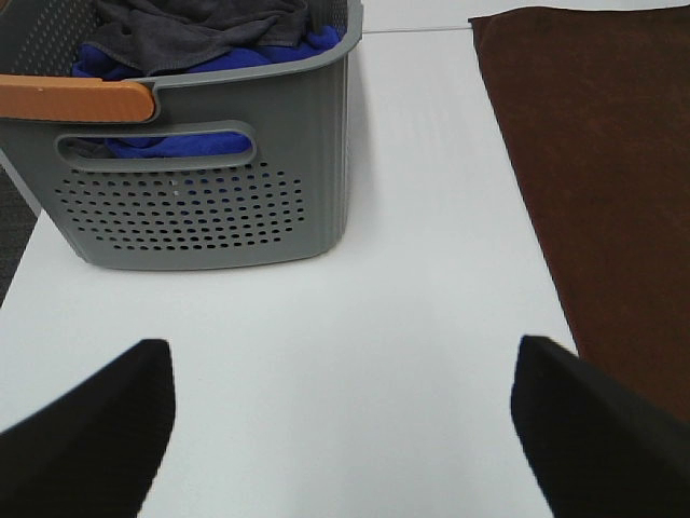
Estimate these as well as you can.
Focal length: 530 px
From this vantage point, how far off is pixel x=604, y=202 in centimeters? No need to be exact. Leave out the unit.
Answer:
48
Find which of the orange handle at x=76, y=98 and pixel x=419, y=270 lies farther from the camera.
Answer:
pixel x=419, y=270
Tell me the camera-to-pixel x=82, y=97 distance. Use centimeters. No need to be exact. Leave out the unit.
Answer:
29
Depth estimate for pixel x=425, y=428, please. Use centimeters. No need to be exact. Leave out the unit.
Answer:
35
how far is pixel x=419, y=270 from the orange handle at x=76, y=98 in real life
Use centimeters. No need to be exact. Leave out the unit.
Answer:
28
